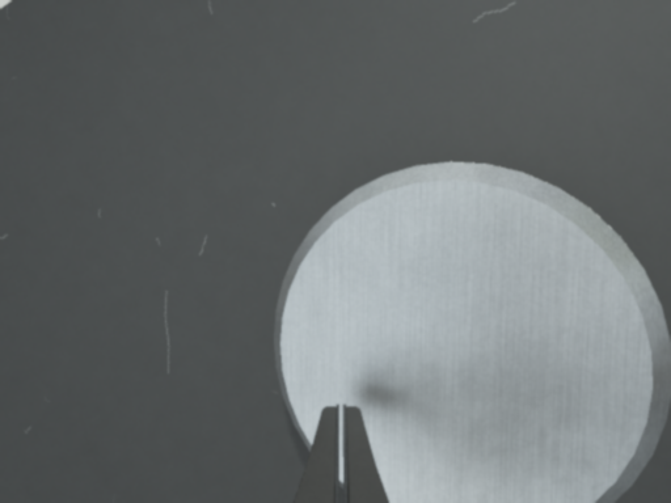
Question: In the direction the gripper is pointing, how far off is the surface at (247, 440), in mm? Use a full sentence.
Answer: Depth-wise, along the approach, the surface at (247, 440) lies in front of the fingers by 42 mm.

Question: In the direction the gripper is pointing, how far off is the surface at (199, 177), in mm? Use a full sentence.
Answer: Depth-wise, along the approach, the surface at (199, 177) lies in front of the fingers by 81 mm.

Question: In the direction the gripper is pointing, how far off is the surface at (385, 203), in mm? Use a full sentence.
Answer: Depth-wise, along the approach, the surface at (385, 203) lies in front of the fingers by 22 mm.

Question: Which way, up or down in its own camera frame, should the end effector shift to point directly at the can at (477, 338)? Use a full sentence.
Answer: Aiming the end effector at the can at (477, 338) requires, in the camera image, a move up.

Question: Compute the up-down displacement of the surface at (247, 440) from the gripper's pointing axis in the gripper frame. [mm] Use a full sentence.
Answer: In end-effector coordinates, the vertical delta from the gripper's pointing axis to the surface at (247, 440) is 52 mm down.

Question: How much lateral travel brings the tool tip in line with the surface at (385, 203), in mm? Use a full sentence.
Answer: The left/right gap between the gripper fingers and the surface at (385, 203) measures 9 mm to the right.

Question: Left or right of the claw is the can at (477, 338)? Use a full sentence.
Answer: For alignment with the can at (477, 338), the direction of travel is right.

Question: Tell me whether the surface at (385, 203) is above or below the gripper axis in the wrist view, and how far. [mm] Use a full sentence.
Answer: The up/down offset of the surface at (385, 203) from the tool axis, in the tool frame, is 40 mm up.

